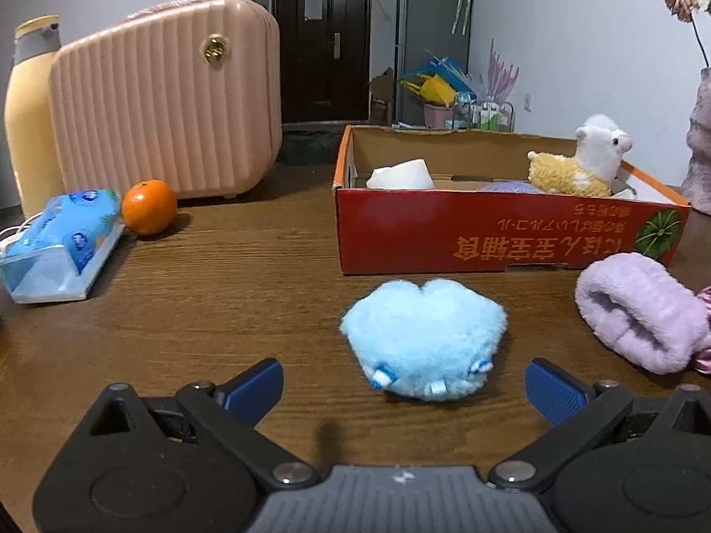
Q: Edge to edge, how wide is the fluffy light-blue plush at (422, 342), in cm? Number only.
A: 8.4
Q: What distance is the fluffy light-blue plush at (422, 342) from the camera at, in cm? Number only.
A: 18.1
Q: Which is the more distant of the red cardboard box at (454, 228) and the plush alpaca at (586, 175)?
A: plush alpaca
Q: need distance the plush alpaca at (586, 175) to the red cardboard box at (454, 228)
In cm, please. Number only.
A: 21.4
